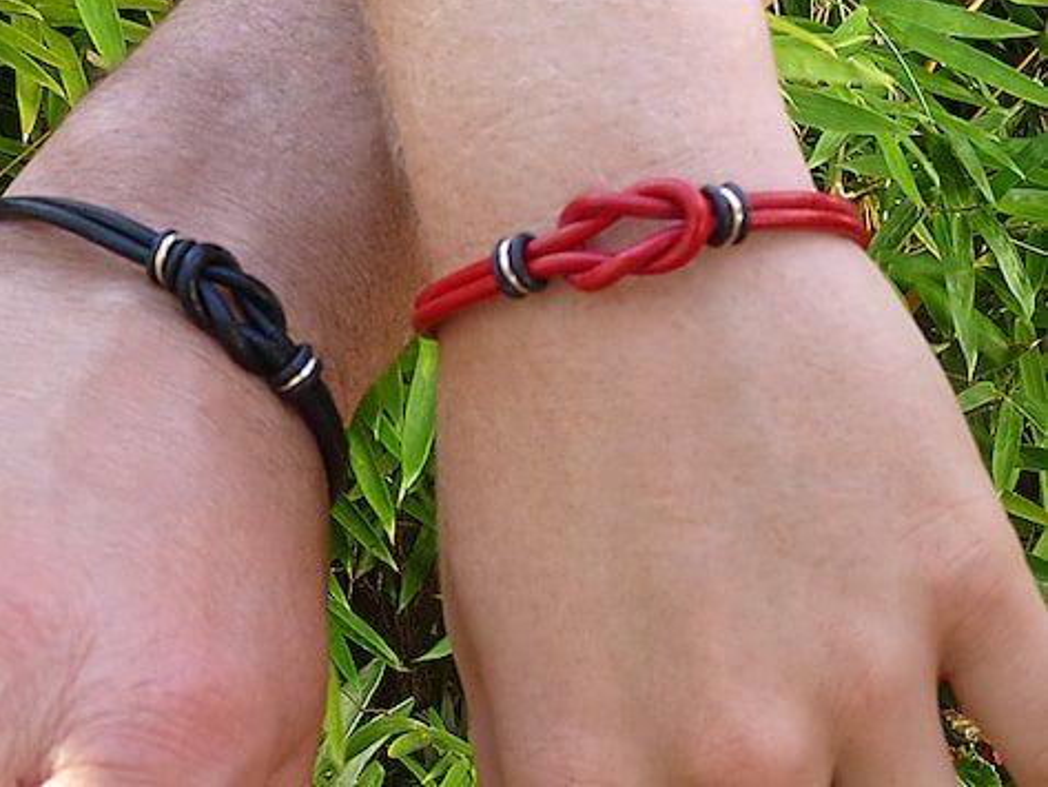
Relative to the camera, the braided knot @ <639, 251> sits at a depth of 324 mm.
Checking point <455, 229> against point <227, 34>, the one with less depth is point <455, 229>.
The black leather bracelet @ <200, 295> sits 362 mm from the camera.
The distance from the camera to point <430, 315> comes out to 344 mm.
The distance between the lens and point <707, 41> is 335 mm.
